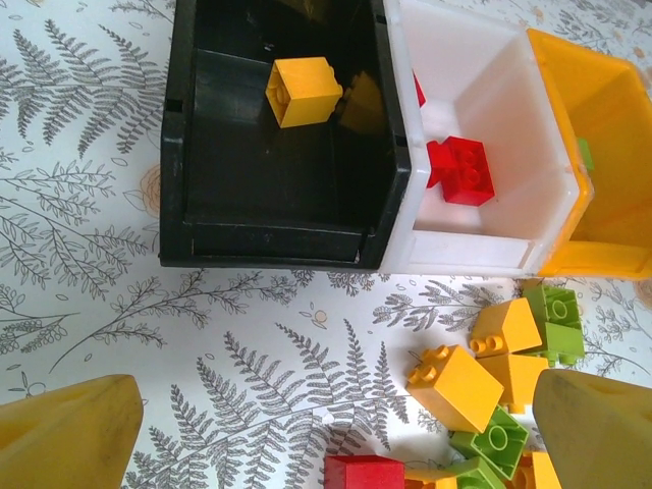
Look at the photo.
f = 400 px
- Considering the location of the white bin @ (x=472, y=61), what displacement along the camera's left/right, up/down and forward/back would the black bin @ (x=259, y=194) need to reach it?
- right by 15.7 centimeters, then up by 11.1 centimeters, then forward by 5.3 centimeters
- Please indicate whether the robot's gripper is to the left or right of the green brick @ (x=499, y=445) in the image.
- left
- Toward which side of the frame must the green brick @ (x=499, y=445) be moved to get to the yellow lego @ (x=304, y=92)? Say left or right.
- left
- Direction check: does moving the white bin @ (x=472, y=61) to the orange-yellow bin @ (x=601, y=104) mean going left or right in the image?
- right
